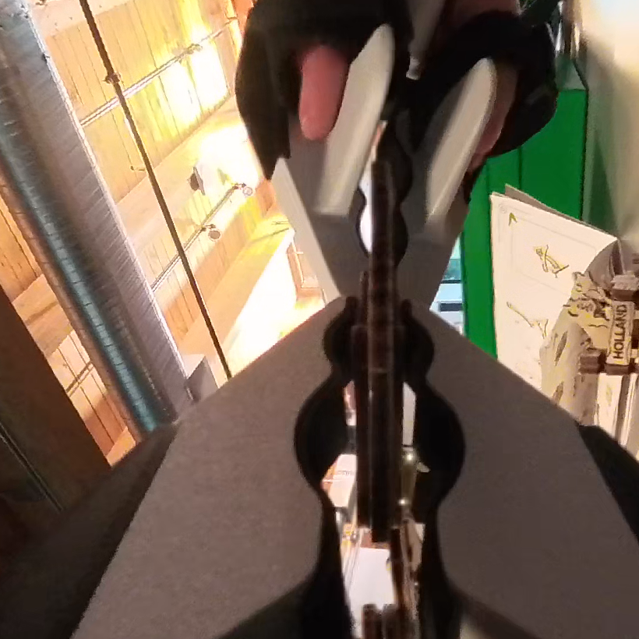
**Question:** how far the open instruction booklet near x=544, y=269 from the model near x=380, y=423
**Answer:** 29.4 cm

**Question:** What distance is the point at x=241, y=420 from the camera at?
**Answer:** 9.7 cm

**Question:** Estimate the true distance between the point at x=24, y=130 and the point at x=253, y=12.
**Answer:** 277.5 cm

**Question:** What depth does the camera see the point at x=13, y=206 at?
**Answer:** 282.6 cm

**Question:** Is the model near x=380, y=423 in front of the open instruction booklet near x=544, y=269, as seen from the camera? Return a boolean.
**Answer:** true

**Question:** For the log: distance between the point at x=13, y=206 and the point at x=241, y=420?
**Answer:** 303.1 cm

**Question:** What distance separates the point at x=625, y=577 from the camera?
**Answer:** 6.7 cm

**Question:** Distance of the point at x=253, y=12 from the lens?
**Answer:** 19.7 cm

